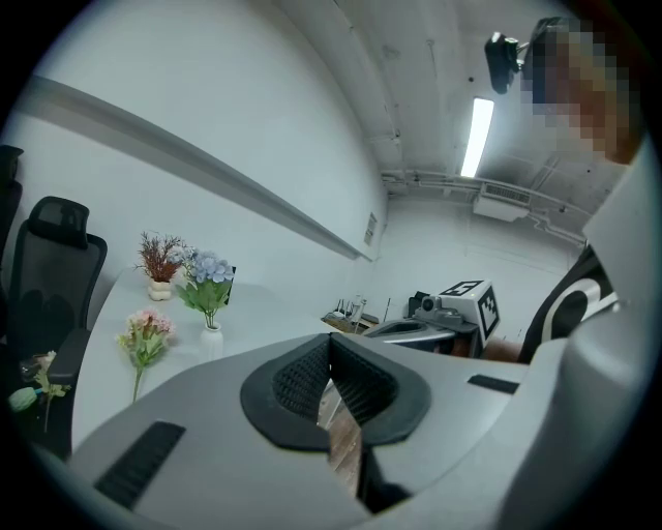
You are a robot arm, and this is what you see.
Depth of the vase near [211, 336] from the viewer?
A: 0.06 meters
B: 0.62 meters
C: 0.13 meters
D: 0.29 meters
D: 0.29 meters
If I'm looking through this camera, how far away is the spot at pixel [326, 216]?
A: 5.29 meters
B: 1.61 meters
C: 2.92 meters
B: 1.61 meters
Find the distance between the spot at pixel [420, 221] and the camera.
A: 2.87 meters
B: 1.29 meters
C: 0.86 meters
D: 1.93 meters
A: 2.87 meters
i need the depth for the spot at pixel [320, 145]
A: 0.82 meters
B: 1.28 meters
B: 1.28 meters
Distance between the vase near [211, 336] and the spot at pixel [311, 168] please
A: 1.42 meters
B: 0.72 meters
A: 1.42 meters
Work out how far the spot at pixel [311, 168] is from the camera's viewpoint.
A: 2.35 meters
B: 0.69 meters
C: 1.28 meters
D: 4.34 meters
C: 1.28 meters
